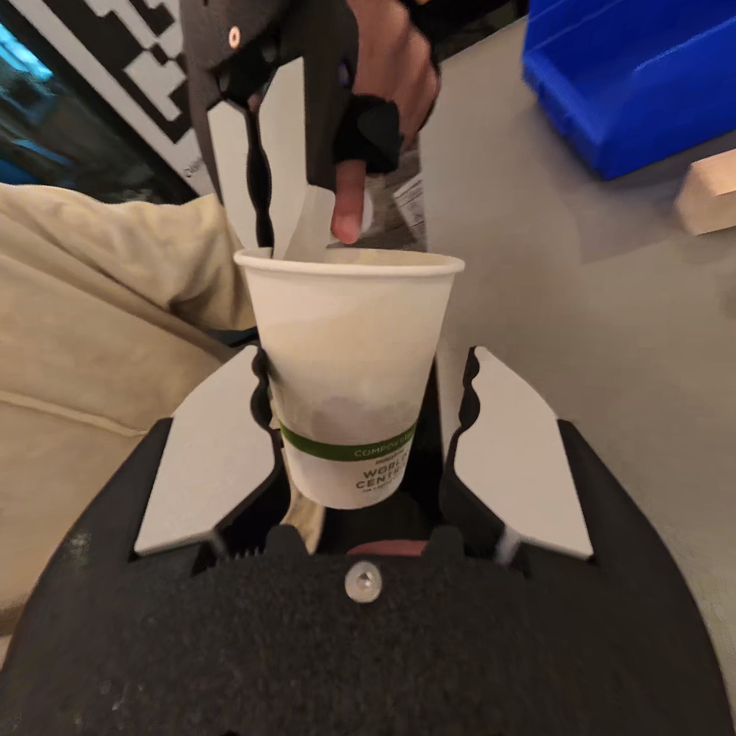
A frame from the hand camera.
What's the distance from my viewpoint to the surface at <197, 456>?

about 7.5 centimeters

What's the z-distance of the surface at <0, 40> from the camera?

about 284.4 centimeters

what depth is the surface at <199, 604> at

about 4.6 centimeters

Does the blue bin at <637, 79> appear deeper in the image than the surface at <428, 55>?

yes

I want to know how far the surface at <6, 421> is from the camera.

about 26.7 centimeters

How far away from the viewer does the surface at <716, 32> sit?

about 20.2 centimeters

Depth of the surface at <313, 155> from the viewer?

about 11.8 centimeters

